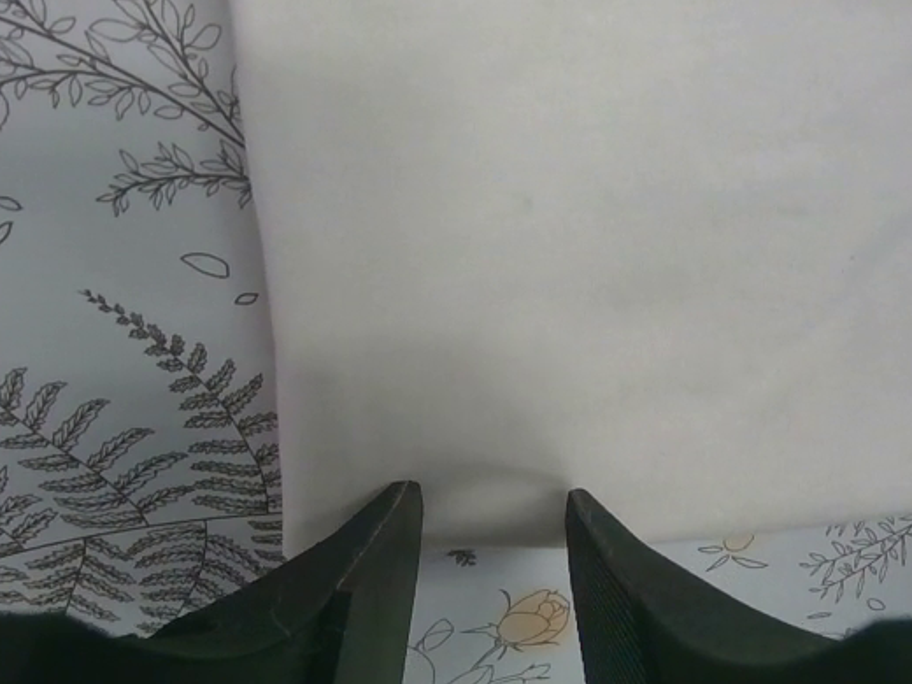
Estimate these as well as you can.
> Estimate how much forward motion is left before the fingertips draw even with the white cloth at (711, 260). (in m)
0.034 m
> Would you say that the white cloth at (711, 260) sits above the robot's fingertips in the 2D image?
Yes
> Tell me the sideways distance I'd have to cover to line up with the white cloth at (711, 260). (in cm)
Right: 4.6 cm
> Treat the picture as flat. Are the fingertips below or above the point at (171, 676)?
Above
